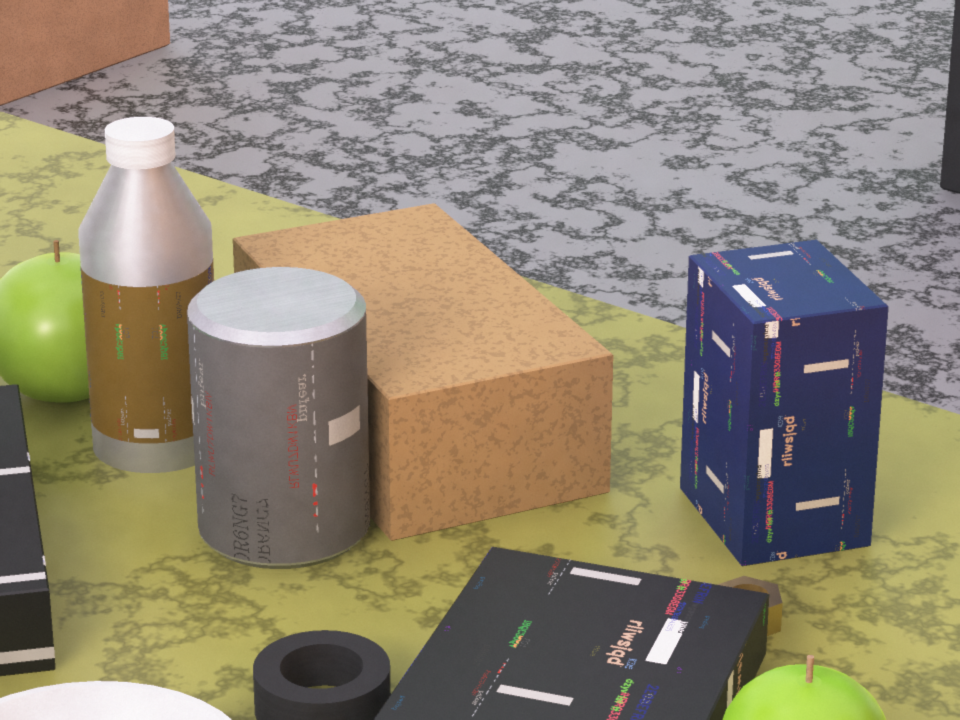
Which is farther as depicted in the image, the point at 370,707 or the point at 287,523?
the point at 287,523

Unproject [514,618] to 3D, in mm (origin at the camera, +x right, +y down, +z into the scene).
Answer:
(13, 100, 1034)

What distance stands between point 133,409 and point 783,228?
226.4 centimetres

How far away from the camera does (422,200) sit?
3464mm

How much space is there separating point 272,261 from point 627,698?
34.8cm

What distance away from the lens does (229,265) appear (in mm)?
1415

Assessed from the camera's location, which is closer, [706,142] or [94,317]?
[94,317]

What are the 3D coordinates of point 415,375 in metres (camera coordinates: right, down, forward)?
(-0.027, 0.007, 1.136)

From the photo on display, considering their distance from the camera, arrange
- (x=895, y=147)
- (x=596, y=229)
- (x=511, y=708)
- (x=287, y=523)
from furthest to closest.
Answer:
(x=895, y=147) → (x=596, y=229) → (x=287, y=523) → (x=511, y=708)

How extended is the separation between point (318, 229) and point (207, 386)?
201mm

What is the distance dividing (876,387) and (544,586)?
168 mm

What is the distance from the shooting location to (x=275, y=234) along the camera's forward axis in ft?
4.18

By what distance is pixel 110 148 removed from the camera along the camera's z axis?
45.56 inches

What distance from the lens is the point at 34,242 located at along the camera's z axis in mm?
1442

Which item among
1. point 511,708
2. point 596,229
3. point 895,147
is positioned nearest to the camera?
point 511,708

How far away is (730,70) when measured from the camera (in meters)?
3.92

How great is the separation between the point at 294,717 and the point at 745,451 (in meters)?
0.23

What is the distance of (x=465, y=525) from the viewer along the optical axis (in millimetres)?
1160

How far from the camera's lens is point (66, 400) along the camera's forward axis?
49.27 inches

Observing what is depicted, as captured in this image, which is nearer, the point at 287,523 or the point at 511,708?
the point at 511,708

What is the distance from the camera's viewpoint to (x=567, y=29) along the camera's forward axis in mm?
4091

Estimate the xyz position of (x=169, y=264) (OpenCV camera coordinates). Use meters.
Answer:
(-0.135, -0.042, 1.162)

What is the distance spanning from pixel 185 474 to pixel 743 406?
263 millimetres
